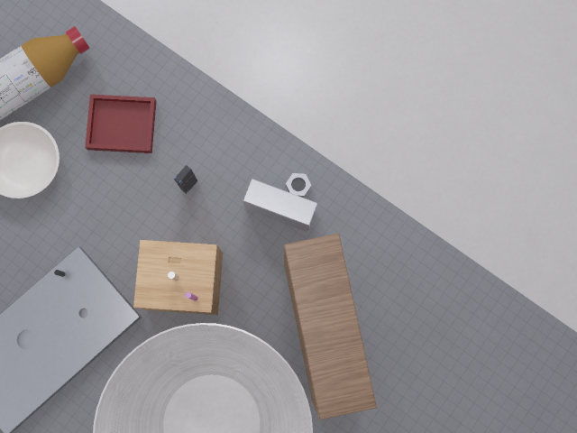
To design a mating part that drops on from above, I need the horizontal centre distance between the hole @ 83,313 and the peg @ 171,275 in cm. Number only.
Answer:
12
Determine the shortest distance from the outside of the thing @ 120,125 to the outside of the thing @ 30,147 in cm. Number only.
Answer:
3
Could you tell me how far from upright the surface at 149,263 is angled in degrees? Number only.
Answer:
90
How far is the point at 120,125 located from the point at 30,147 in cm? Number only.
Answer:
11
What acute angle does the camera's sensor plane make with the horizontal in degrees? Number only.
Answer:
9
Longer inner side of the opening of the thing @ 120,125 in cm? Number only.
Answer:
7
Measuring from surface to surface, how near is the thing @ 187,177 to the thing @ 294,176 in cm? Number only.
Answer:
10
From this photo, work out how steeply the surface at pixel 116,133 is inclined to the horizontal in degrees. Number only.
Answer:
0
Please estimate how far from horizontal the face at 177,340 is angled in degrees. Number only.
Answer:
63
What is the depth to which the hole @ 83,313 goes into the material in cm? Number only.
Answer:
1
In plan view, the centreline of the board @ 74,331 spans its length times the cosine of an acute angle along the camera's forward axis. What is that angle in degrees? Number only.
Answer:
46
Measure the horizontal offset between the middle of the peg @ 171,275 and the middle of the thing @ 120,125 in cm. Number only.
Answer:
20
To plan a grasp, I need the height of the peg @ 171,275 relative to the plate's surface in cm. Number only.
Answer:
3
